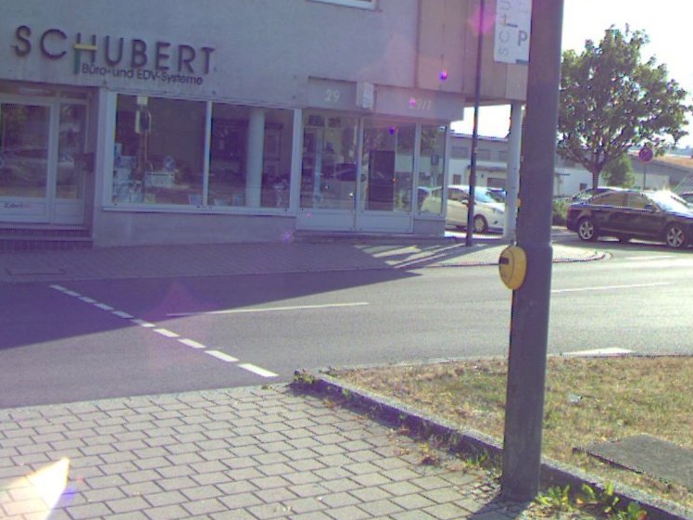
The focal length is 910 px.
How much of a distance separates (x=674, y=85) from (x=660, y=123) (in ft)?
5.78

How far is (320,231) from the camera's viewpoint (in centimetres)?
1821

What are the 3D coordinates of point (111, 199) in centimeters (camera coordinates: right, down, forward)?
(-418, -104, 1612)

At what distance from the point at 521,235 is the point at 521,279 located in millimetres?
193

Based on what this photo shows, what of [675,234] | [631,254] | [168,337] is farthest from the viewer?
[675,234]

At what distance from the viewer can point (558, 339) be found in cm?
857

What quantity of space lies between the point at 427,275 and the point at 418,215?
244 inches

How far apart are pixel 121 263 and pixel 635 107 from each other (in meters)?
25.1

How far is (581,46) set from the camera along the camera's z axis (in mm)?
35367

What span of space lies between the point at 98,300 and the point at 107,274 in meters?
2.75

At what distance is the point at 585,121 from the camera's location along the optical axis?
3635 centimetres

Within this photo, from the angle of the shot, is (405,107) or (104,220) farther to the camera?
(405,107)

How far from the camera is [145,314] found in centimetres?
951

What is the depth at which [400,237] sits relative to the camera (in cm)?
1888

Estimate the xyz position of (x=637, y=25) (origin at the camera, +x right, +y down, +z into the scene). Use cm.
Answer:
(1206, -932, 3726)

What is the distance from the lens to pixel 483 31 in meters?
19.3

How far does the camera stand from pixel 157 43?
16156 millimetres

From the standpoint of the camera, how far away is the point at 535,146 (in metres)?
4.23

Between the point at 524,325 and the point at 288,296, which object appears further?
the point at 288,296

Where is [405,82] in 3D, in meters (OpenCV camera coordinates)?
(1.23, -3.59, 18.91)

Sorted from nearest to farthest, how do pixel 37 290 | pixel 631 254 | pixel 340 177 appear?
1. pixel 37 290
2. pixel 631 254
3. pixel 340 177

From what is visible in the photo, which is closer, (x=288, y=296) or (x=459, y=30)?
(x=288, y=296)

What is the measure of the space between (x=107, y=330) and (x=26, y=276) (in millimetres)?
4378
